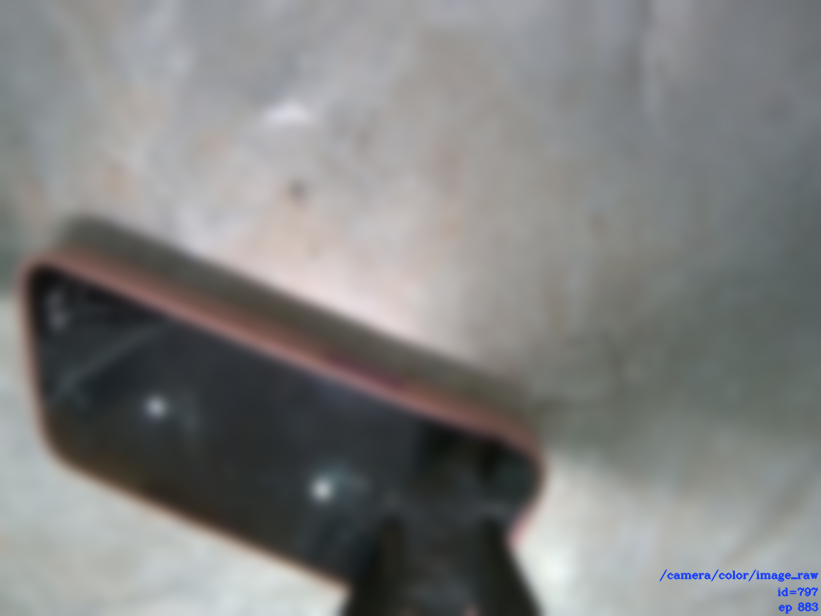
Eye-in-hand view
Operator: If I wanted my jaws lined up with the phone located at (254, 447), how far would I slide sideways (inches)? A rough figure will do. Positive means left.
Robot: 2
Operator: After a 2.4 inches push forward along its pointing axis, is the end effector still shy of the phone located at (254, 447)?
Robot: no
